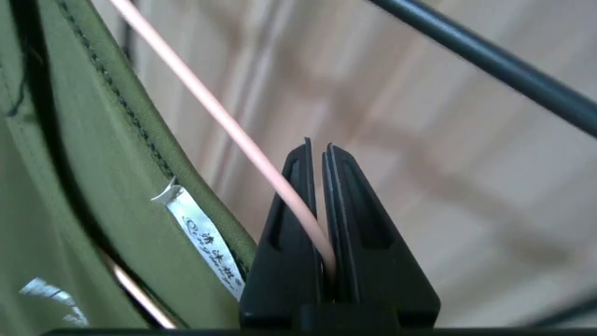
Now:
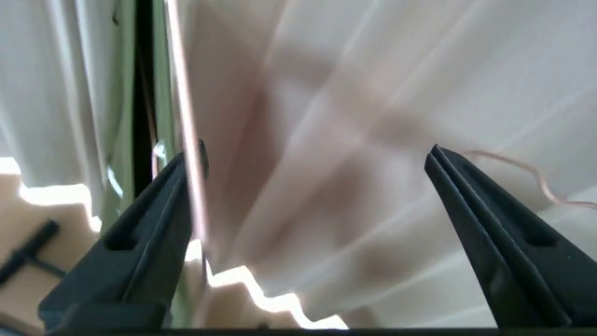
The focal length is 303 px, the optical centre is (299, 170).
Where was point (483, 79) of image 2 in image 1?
[509, 143]
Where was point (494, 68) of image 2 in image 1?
[516, 137]
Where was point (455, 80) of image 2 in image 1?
[489, 143]
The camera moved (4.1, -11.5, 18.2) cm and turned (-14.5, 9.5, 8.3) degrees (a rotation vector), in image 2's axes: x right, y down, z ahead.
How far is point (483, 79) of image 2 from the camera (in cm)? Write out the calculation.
Same point in image 1: (509, 143)
Lens distortion: small
Without the rotation = (509, 143) rotated by (14.5, -9.5, -8.3) degrees = (441, 42)
Shift in x = 441 − 483 = -42 px
Pixels from centre = 441 − 299 = 142 px
Depth = (focal length × move right − pixels from centre × move ahead) / shift = (303 × 4.1 − 142 × 18.2) / (-42) = (1242.3 − 2584.4) / (-42) = -1342.1 / (-42) = 32.0 cm
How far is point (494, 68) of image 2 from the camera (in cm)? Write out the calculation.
Same point in image 1: (516, 137)
Lens distortion: small
Without the rotation = (516, 137) rotated by (14.5, -9.5, -8.3) degrees = (448, 35)
Shift in x = 448 − 494 = -46 px
Pixels from centre = 448 − 299 = 149 px
Depth = (focal length × move right − pixels from centre × move ahead) / shift = (303 × 4.1 − 149 × 18.2) / (-46) = (1242.3 − 2711.8) / (-46) = -1469.5 / (-46) = 31.9 cm
